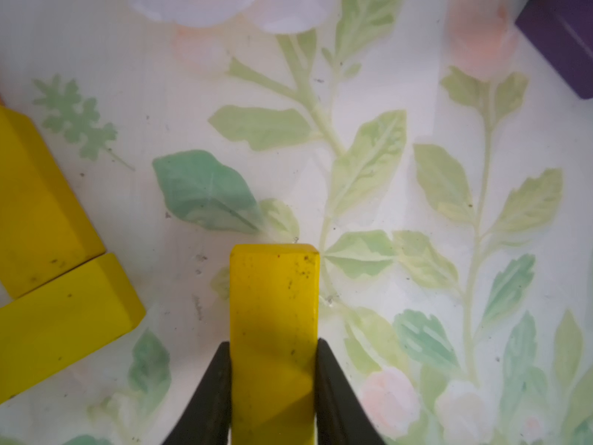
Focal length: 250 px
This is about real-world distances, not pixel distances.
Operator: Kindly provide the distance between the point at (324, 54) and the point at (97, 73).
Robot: roughly 10.0cm
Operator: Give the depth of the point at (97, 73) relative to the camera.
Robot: About 9.6cm from the camera.
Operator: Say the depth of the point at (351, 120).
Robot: The depth is 12.4cm.
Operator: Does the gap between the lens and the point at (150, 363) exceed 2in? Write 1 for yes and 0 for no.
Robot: 1
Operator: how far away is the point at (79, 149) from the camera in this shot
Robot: Approximately 9.6cm.
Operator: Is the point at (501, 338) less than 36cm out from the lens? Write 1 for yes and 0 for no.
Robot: 1
